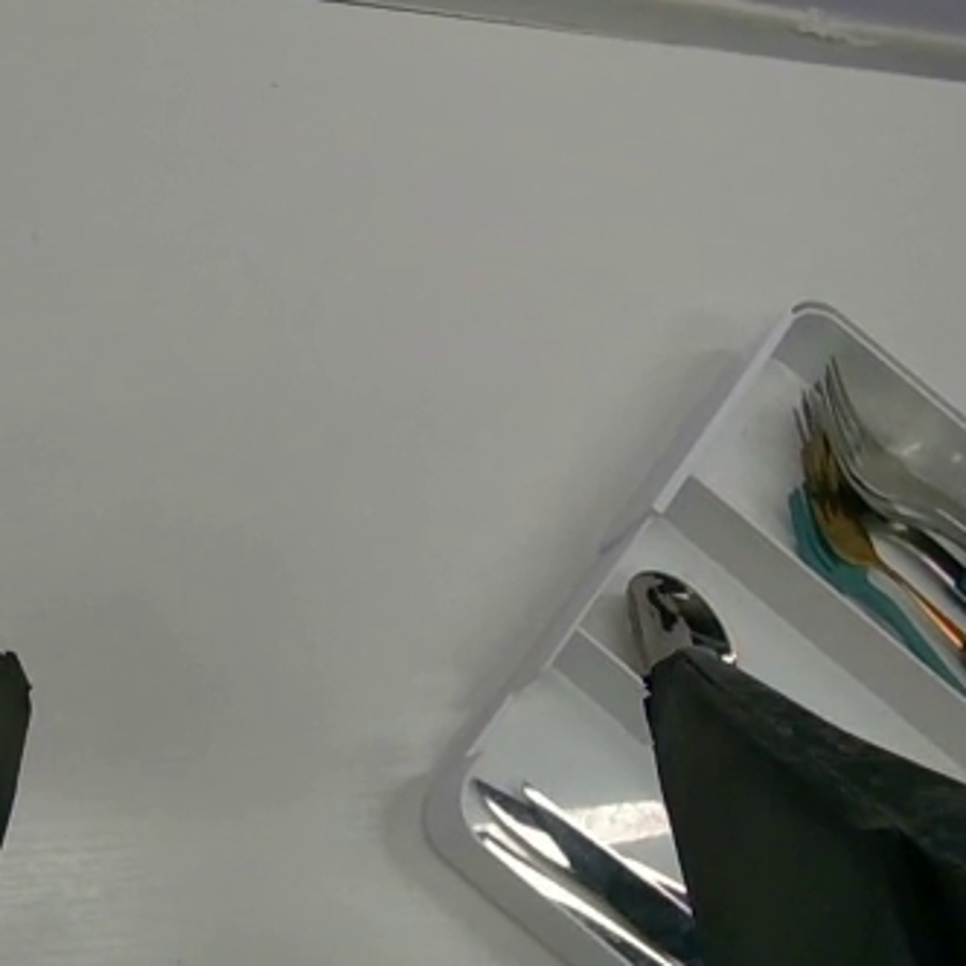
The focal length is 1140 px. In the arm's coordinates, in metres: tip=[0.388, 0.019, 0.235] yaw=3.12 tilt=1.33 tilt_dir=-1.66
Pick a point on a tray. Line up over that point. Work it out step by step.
Tray: at (563, 728)
Going straight down, the gripper lands at: (177, 893)
Error right in the image ≈ 0.129 m
Error up in the image ≈ 0.058 m
Image right, in the arm's axes = (cos(yaw), sin(yaw)) = (cos(3.12), sin(3.12)) = (-1.000, 0.022)
Image up, in the arm's axes = (-sin(yaw), cos(yaw)) = (-0.022, -1.000)
Move = error right * image right + error up * image up = 0.129 * (-1.000, 0.022) + 0.058 * (-0.022, -1.000) = (-0.130, -0.055) m
Target = tip + move = (0.388, 0.019) + (-0.130, -0.055) = (0.258, -0.036) m
Distance to move = sqrt((-0.130)^2 + (-0.055)^2) = 0.141 m
Already lined up (within 0.02 m)? 0.141 >= 0.02, so no
